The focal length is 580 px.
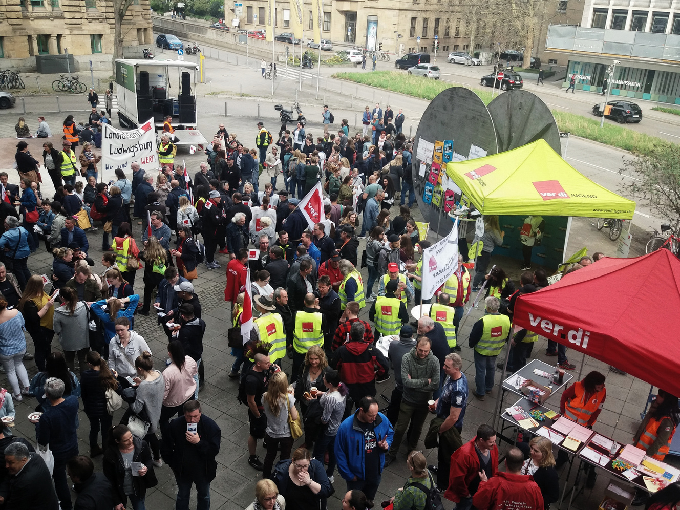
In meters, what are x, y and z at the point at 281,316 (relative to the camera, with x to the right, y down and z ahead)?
(-0.84, 0.89, 8.45)

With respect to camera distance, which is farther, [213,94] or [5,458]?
[213,94]

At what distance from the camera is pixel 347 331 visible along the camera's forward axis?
753cm

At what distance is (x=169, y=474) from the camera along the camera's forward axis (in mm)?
7016

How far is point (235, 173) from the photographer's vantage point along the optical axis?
1605 cm

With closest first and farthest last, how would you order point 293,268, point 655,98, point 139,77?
point 293,268 → point 139,77 → point 655,98

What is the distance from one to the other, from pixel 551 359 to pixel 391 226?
5.12m

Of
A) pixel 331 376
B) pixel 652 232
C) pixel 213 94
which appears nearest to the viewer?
pixel 331 376

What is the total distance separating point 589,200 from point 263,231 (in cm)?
642

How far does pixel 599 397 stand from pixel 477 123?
8909 mm

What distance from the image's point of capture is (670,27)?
161 feet

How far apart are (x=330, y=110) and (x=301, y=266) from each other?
93.8ft

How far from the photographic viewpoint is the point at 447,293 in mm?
9448

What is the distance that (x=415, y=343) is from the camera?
7.57 meters

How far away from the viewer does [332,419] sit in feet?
21.5

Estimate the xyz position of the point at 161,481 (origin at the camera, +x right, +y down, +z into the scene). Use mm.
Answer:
(-2119, 2678, 6895)

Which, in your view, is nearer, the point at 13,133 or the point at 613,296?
the point at 613,296

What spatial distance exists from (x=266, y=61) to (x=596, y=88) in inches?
1200

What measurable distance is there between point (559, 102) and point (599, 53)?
9.50 m

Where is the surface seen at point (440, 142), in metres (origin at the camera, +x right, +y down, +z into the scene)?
(2.69, -3.03, 15.71)

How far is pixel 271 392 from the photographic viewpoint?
615 cm

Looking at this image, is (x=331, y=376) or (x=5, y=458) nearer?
(x=5, y=458)

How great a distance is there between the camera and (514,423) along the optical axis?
7.30m
